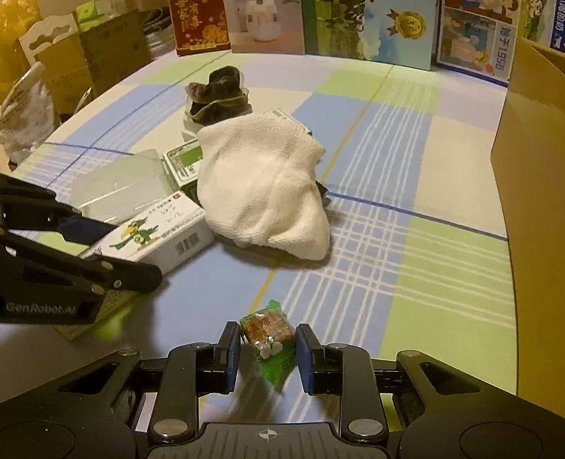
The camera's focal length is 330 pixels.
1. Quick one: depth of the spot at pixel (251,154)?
20.1 cm.
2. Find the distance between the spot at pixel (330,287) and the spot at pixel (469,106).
32.4 cm.
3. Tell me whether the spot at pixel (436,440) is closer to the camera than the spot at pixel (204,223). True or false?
True.
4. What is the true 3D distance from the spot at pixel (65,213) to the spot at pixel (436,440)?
21.9 cm.
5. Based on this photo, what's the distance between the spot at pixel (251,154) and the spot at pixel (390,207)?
11.0 cm.
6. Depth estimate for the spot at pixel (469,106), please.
35.2 cm.
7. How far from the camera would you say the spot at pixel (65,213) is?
17.9 cm.
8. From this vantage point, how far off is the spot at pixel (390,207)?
23.8 cm.
